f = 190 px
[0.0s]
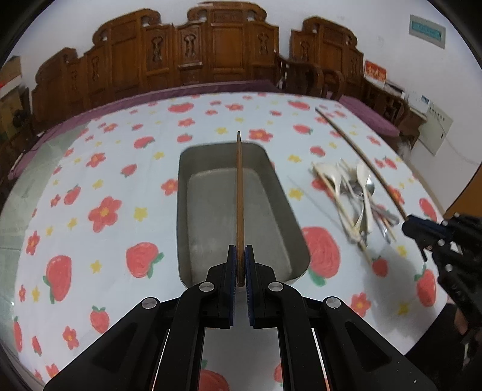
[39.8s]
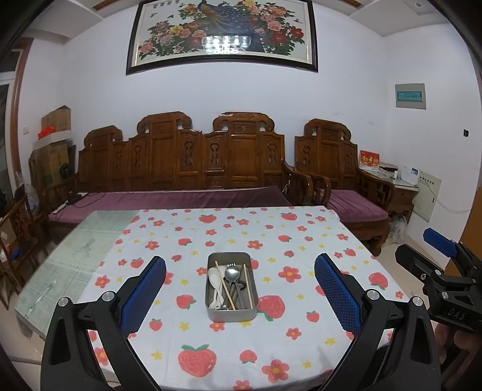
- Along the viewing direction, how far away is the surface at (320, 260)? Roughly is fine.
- ~4 inches
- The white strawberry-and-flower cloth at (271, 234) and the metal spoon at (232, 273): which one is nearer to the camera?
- The metal spoon
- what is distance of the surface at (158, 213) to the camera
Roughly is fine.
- ~34 inches
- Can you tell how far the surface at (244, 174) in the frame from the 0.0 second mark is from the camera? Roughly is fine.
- ~12 inches
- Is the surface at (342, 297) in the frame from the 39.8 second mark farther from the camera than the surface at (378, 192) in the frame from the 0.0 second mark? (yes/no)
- No
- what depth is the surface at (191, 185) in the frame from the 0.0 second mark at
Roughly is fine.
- ~11 inches
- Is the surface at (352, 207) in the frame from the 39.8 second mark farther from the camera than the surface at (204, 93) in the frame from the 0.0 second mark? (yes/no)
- Yes
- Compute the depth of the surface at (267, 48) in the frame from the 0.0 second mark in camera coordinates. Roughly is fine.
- ~36 inches
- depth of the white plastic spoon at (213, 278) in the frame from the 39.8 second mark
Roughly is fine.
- ~19 inches
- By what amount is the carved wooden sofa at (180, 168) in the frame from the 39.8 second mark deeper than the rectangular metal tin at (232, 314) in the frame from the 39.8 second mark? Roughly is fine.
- ~45 inches
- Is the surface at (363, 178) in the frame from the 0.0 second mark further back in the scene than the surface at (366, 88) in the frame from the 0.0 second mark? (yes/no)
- No
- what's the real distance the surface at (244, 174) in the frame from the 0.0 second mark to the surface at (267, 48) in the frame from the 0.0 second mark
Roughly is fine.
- ~47 inches
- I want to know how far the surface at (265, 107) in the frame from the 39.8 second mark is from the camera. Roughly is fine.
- ~57 inches
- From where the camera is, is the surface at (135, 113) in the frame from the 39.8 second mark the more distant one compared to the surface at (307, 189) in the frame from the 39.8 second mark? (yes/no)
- Yes
